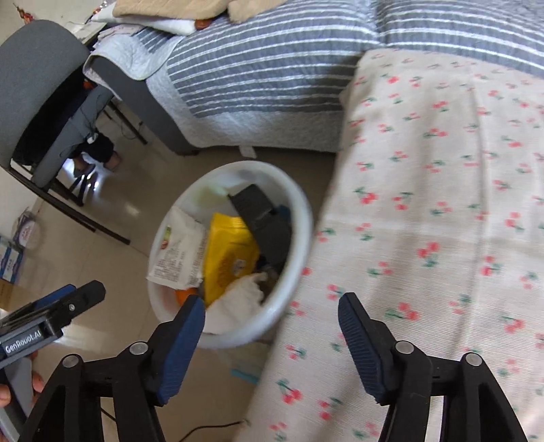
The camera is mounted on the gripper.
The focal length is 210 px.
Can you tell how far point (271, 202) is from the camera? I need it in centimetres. approx. 24.1 centimetres
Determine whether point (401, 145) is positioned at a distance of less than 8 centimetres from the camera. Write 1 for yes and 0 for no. 0
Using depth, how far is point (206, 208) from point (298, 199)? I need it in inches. approx. 5.6 inches
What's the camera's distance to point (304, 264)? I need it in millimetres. approx. 172 millimetres
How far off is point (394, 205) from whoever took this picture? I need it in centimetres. approx. 16.0 centimetres
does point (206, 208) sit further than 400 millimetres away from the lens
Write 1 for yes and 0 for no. 0
